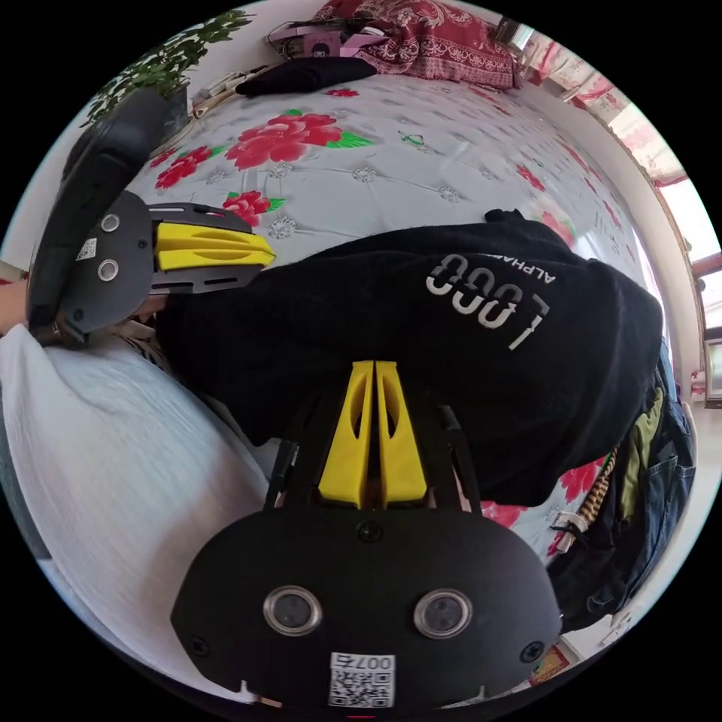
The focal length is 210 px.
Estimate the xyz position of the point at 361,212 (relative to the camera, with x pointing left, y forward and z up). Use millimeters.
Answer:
(2, 208, 186)

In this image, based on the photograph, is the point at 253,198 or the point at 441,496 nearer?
the point at 441,496

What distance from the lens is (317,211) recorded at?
0.204 meters

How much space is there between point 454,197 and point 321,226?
19.4 centimetres

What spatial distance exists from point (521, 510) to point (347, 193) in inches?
19.24

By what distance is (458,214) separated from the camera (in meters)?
0.219

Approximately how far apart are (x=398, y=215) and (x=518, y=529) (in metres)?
0.466

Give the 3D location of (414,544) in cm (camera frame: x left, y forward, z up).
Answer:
(-1.3, 4.1, -4.3)

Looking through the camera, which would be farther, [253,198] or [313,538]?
[253,198]

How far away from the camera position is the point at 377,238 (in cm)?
19.0

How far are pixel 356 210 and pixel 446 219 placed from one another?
0.114 meters

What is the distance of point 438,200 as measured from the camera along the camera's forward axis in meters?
0.218

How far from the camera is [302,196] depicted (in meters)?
0.204

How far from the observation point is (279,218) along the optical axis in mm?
201

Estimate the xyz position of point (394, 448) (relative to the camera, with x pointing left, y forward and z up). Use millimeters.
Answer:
(-11, 72, -28)

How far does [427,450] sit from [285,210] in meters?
0.282

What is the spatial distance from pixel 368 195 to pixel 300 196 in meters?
0.086

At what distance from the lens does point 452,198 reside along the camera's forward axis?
0.722ft

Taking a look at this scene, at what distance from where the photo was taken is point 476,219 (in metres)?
0.221

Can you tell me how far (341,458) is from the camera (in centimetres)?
7.0
